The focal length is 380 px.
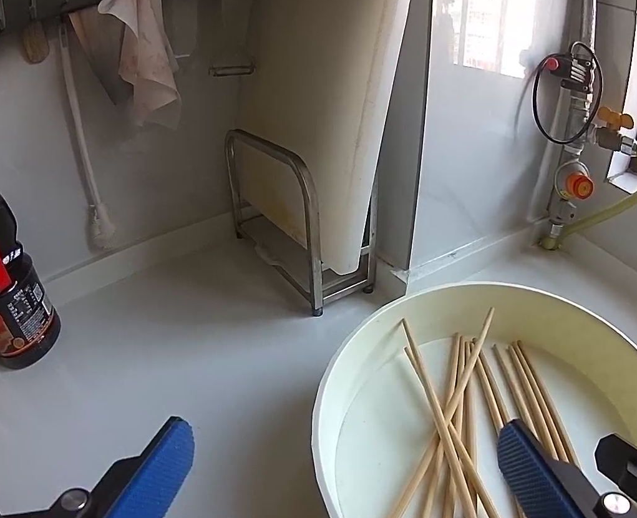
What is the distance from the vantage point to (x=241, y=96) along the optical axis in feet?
1.528

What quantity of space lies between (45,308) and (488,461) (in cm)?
49.4

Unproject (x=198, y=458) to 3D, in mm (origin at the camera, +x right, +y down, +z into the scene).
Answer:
(-103, 161, 273)

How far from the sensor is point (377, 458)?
24.4 cm

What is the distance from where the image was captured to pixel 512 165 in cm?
43.1

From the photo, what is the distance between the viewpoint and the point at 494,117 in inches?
14.54

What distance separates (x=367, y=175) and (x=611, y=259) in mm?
421

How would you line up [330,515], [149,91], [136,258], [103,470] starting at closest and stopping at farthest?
[330,515]
[103,470]
[149,91]
[136,258]

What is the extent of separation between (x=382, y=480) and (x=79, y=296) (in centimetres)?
46.2

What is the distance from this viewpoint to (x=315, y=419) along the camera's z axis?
0.701 feet

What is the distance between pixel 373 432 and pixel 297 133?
27.4 centimetres

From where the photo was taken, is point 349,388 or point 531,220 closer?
point 349,388

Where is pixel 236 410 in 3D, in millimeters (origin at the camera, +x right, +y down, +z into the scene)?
(-75, 133, 314)

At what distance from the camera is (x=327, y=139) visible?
321 mm

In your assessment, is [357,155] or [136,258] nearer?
[357,155]

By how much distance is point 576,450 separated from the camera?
0.744ft

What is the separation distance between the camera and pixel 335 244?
348 millimetres

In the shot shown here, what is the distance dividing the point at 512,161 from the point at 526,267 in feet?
0.509

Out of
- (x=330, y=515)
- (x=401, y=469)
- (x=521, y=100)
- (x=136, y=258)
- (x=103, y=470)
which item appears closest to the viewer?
(x=330, y=515)

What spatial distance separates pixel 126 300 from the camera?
0.452 m

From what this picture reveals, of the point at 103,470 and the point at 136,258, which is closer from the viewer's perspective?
the point at 103,470

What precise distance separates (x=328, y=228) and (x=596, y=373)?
292mm

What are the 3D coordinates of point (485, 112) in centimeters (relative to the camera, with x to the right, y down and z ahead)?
(17.2, -16.1, 35.8)
